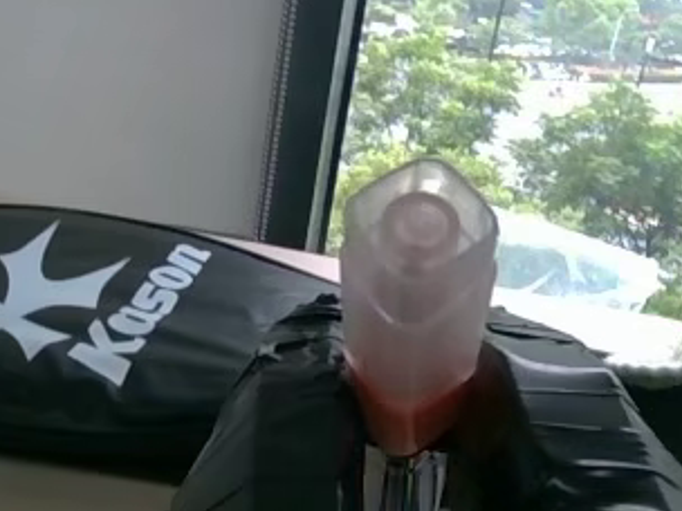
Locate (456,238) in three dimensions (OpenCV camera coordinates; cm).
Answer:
(0.9, -0.1, 7.2)

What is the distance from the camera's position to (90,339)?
364mm

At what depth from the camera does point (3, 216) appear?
451mm

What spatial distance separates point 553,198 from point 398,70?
20.4 centimetres

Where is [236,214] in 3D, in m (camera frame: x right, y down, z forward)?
(-0.084, -0.033, 0.713)

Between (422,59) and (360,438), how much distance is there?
0.791 meters

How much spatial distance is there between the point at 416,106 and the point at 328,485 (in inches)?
31.73

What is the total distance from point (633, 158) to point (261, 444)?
0.869 m

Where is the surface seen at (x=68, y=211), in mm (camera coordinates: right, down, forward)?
(-146, -23, 471)

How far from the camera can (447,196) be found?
7.3 cm

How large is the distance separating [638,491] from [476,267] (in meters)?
0.021

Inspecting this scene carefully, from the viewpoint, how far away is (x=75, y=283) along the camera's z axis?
1.327 ft

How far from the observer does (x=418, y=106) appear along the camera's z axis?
85.1 centimetres

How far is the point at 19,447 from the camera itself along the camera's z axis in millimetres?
330

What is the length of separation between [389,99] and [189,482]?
79.7 centimetres

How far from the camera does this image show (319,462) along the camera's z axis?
6.5 cm

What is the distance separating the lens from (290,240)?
28.11 inches

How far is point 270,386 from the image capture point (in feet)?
0.240
